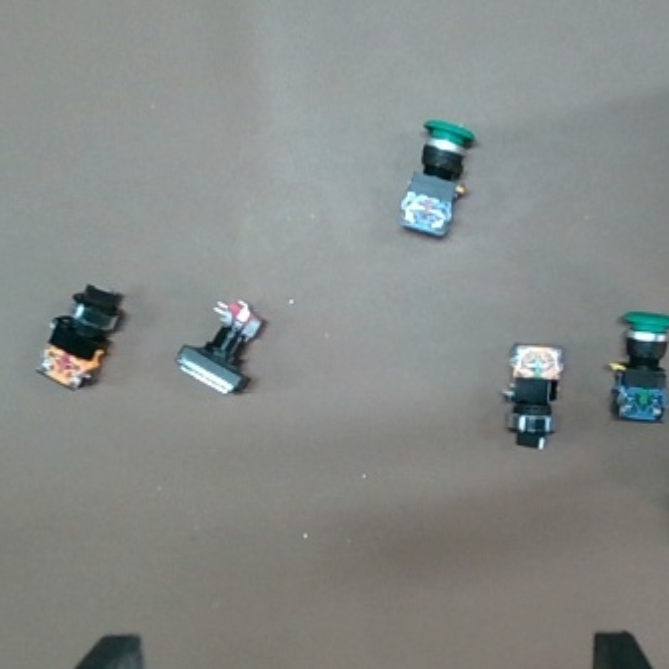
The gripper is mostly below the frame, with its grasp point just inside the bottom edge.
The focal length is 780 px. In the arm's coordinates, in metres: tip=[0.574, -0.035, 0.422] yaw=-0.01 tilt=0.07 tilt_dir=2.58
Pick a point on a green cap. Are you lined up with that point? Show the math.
Green cap: at (440, 128)
Spot straight below the gripper: (428, 408)
Error right in the picture ~ 0.012 m
Error up in the picture ~ 0.201 m
Picture right, in the arm's axes = (cos(yaw), sin(yaw)) = (cos(-0.01), sin(-0.01)) = (1.000, -0.010)
Picture up, in the arm's axes = (-sin(yaw), cos(yaw)) = (0.010, 1.000)
Move = error right * picture right + error up * picture up = 0.012 * (1.000, -0.010) + 0.201 * (0.010, 1.000) = (0.014, 0.201) m
Target = tip + move = (0.574, -0.035) + (0.014, 0.201) = (0.588, 0.166) m
Length of the move = sqrt(0.014**2 + 0.201**2) = 0.201 m
Lined up (within 0.02 m)? 0.201 >= 0.02, so no
